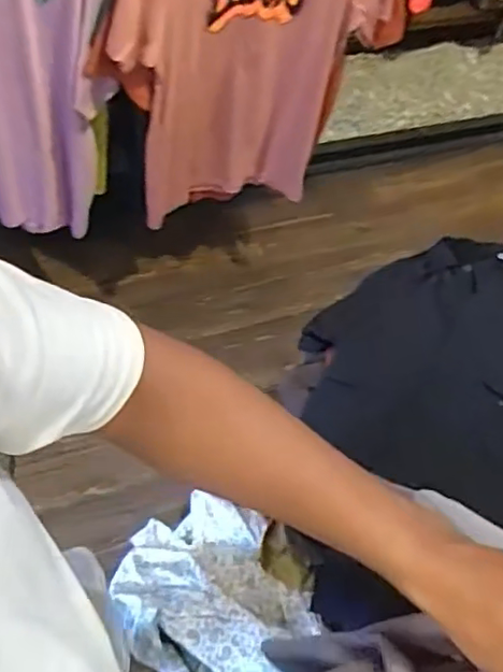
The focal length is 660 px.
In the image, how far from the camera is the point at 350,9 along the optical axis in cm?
121.6

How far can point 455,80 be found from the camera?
2392 mm

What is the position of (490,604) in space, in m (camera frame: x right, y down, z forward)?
(0.132, 0.150, 0.378)

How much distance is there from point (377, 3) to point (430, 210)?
3.253ft

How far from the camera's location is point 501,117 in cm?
240.0

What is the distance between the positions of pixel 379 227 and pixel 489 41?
890 millimetres

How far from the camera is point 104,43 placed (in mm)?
1112

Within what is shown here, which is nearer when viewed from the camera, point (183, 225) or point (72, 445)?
point (72, 445)

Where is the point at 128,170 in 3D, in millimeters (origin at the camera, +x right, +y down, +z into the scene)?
(-304, -407, 1593)

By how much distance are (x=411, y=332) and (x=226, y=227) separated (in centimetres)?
105.2

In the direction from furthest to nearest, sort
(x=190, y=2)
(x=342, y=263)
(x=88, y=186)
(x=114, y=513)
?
(x=342, y=263) > (x=114, y=513) > (x=88, y=186) > (x=190, y=2)

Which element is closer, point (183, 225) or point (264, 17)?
point (264, 17)

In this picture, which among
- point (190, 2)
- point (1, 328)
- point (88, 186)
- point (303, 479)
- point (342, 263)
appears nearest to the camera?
point (1, 328)

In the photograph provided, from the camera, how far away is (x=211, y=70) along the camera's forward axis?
1.238 metres

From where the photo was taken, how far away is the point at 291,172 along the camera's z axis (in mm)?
1483

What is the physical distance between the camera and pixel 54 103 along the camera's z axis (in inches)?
48.50

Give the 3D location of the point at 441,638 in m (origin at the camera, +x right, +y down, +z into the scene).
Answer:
(0.162, 0.259, 0.577)

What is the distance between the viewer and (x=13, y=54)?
115.4cm

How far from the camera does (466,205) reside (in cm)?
214.3

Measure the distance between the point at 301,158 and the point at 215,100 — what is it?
0.779 feet

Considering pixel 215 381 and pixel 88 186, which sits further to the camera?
pixel 88 186

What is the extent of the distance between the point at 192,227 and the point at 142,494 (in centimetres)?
91.2

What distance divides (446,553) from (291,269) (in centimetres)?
170.5
